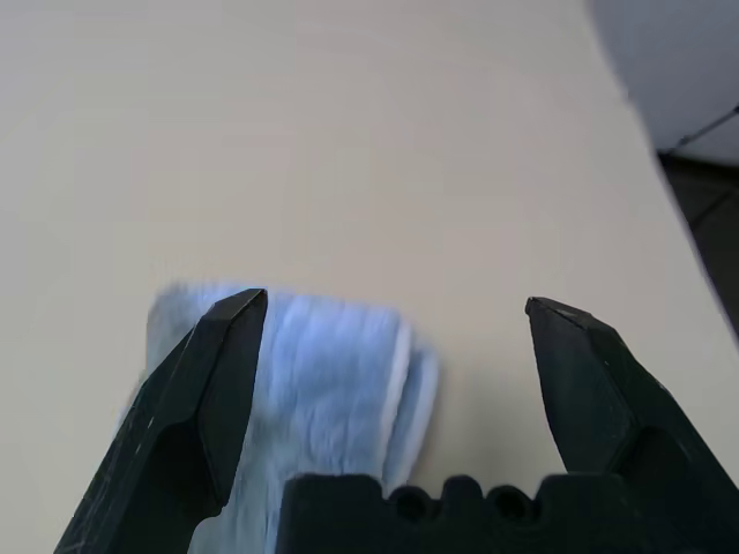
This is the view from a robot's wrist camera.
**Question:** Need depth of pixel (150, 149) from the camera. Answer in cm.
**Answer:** Approximately 29.7 cm.

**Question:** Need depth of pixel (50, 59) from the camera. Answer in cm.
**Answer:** Approximately 33.8 cm.

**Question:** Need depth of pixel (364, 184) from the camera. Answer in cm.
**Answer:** Approximately 29.8 cm.

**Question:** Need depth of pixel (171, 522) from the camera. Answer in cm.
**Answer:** Approximately 7.3 cm.

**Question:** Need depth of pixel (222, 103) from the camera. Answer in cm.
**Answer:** Approximately 32.8 cm.

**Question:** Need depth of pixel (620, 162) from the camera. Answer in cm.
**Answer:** Approximately 34.1 cm.

